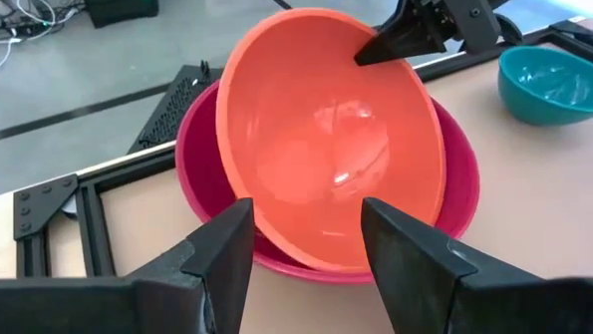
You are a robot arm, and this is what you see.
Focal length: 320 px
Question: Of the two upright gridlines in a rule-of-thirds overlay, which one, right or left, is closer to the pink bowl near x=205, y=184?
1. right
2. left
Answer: 2. left

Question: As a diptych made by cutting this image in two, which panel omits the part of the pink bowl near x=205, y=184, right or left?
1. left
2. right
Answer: 2. right

